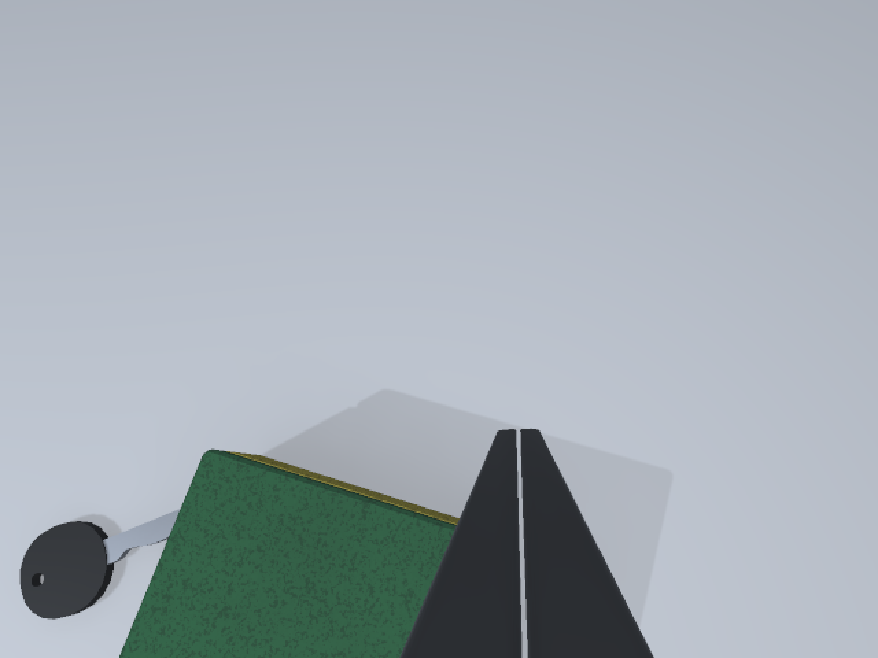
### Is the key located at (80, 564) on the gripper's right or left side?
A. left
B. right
A

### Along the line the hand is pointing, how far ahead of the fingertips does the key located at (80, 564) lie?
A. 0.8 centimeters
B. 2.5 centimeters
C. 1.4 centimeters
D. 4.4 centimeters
D

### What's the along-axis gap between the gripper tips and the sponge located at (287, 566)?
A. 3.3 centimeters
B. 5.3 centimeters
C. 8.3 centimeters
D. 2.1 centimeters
D

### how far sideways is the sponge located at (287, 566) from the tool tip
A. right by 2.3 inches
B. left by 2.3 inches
B

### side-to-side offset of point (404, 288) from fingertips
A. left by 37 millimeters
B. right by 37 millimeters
A

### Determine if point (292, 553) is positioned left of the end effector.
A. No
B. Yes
B

